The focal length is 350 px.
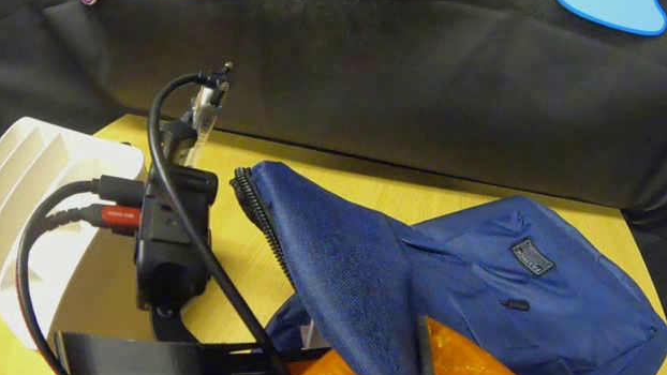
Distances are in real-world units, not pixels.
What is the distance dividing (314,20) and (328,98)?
0.129 metres

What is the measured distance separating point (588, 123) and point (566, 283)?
0.265 m

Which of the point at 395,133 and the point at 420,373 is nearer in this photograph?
the point at 420,373

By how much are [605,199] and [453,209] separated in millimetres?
277

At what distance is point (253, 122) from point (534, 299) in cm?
49.4

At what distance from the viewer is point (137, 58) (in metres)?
0.485

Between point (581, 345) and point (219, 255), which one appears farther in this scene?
point (219, 255)

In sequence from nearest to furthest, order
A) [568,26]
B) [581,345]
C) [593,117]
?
[581,345], [568,26], [593,117]

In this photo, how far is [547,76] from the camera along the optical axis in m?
0.349

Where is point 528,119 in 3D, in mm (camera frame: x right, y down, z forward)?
(259, -106, 401)

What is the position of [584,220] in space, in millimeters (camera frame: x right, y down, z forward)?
(412, 67, 457)

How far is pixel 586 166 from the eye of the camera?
416mm

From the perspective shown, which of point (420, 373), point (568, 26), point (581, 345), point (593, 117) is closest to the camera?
point (420, 373)

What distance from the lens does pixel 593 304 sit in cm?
23.9

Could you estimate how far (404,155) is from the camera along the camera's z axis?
1.694 ft

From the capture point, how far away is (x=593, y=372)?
7.32 inches

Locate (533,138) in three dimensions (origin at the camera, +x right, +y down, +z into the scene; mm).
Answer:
(278, -78, 418)

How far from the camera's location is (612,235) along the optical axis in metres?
0.422

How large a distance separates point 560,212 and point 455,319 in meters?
0.349

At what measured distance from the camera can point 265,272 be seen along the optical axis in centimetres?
39.7

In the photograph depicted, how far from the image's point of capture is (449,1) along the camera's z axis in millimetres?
327

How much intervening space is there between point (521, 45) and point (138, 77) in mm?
611

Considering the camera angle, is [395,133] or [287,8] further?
[395,133]
